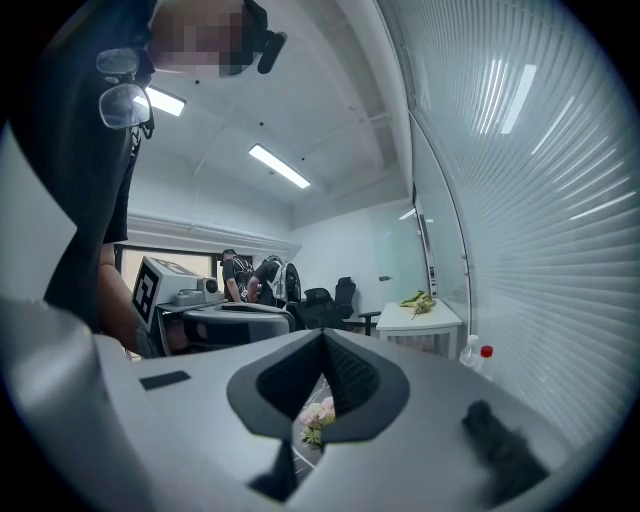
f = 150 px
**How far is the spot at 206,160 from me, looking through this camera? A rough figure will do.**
About 208cm

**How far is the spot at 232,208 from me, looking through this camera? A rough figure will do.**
About 277cm

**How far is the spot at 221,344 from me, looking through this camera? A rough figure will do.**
About 11cm

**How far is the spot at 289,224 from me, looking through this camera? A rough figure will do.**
About 413cm

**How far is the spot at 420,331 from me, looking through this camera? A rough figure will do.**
About 88cm

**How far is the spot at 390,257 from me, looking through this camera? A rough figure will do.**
About 276cm

